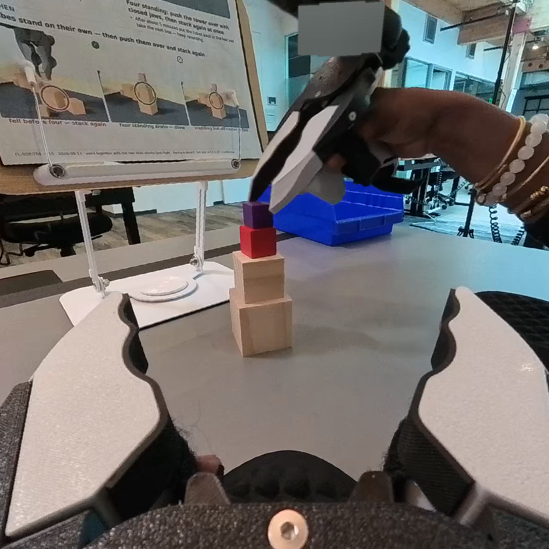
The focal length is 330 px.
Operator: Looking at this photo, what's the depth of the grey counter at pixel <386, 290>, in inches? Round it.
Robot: Its depth is about 18 in.
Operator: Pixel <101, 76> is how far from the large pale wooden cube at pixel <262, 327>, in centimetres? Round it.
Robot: About 29 cm, straight-line.
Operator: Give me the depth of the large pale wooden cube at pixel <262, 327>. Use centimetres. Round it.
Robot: I'd estimate 30 cm.
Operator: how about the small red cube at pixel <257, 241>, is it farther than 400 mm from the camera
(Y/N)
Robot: N
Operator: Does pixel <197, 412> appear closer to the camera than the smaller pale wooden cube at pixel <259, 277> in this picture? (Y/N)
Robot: Y
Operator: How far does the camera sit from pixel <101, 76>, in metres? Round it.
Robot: It's about 0.35 m away.
